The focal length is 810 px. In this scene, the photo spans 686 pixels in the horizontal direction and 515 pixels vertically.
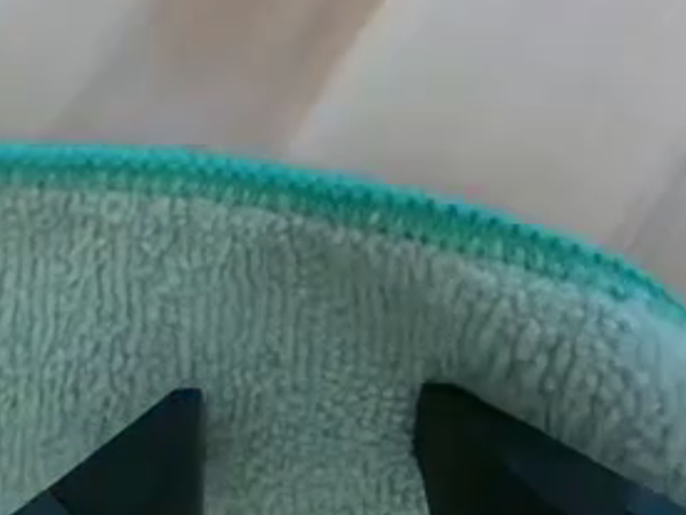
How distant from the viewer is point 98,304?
0.105 m

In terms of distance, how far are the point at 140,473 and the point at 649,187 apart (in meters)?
0.079

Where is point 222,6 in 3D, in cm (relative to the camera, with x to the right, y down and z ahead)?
(-1.7, -3.4, 10.9)

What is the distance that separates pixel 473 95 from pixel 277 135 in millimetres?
27

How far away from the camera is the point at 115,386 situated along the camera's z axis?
10.6 centimetres

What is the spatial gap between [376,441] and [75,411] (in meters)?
0.041

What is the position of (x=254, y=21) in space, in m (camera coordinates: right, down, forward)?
(-0.012, -0.032, 0.110)

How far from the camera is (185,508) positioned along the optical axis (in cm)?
8.5

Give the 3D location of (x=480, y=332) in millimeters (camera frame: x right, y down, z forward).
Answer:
(17, 9, 104)

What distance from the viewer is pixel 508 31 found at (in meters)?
0.113

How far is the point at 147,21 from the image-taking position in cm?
10.8

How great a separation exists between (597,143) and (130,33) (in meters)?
0.065

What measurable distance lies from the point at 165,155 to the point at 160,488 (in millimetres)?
48

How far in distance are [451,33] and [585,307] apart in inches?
1.58

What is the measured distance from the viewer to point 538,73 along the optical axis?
11.3 centimetres

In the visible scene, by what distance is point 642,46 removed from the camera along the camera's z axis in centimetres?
11.5

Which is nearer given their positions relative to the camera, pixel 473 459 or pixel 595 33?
pixel 473 459

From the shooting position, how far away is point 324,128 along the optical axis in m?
0.111

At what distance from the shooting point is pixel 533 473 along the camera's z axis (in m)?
0.080
